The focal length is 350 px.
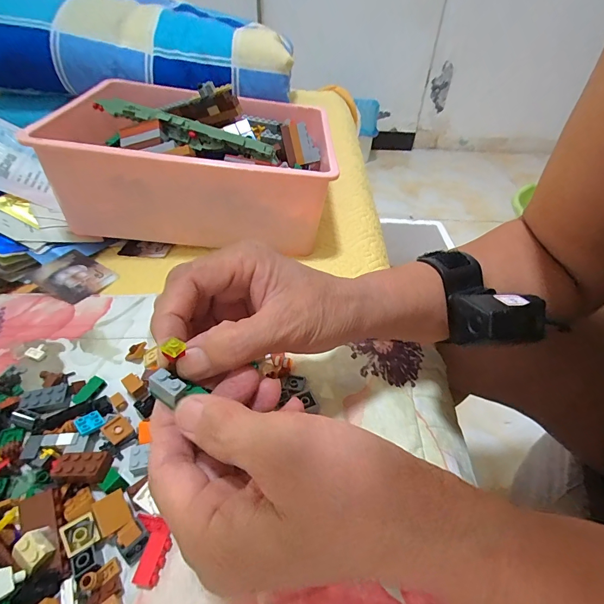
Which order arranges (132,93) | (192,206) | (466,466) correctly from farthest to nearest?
(132,93), (192,206), (466,466)

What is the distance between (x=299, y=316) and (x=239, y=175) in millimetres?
218

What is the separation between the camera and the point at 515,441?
2.396ft

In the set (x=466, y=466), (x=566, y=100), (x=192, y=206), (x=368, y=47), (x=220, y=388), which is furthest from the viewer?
(x=566, y=100)

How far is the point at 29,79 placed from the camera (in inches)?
20.16

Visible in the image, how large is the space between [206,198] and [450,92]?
1.94 meters

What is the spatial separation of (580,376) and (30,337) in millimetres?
531

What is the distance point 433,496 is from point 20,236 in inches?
17.62

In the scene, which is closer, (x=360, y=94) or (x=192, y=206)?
(x=192, y=206)

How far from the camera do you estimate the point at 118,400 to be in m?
0.27

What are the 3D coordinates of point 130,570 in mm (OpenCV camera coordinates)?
(-95, 149, 195)

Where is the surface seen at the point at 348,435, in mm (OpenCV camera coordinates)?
(16, 45, 120)

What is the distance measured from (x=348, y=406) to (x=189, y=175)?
26.4cm

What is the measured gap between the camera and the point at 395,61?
160.9cm

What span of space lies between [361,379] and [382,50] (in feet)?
5.69

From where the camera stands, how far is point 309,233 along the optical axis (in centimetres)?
40.5

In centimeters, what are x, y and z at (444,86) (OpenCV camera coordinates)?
(71.8, -108.9, 178.3)

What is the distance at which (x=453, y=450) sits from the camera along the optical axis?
25.9cm

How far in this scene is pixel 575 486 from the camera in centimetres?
43.2

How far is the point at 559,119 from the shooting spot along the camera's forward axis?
5.983ft

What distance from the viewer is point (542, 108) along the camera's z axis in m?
1.87

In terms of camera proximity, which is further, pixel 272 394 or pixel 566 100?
pixel 566 100

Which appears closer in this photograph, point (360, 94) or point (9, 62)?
point (9, 62)
